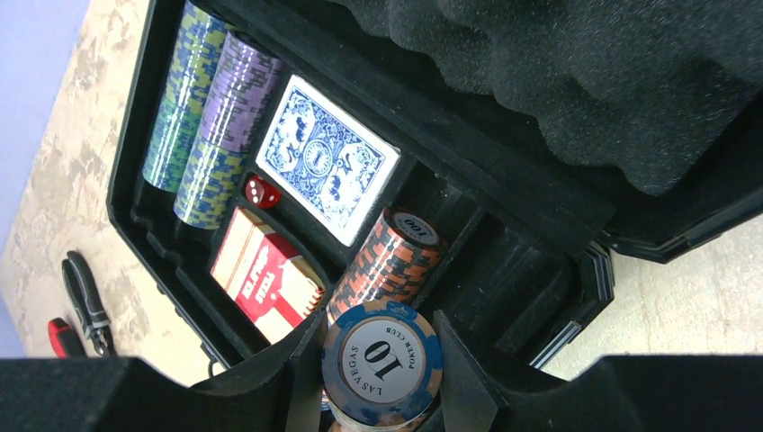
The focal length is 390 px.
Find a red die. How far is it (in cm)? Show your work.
Location: (263, 195)
Endpoints: (247, 183), (275, 203)
Apparent size = √((275 - 247)² + (203 - 183)²) = 34 px
True size ≈ 2.4 cm
Distance = focal length · true size / apparent size = 390 · 2.4 / 34 = 27.5 cm
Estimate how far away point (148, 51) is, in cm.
27.0
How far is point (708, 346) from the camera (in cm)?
17.3
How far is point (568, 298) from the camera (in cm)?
16.4
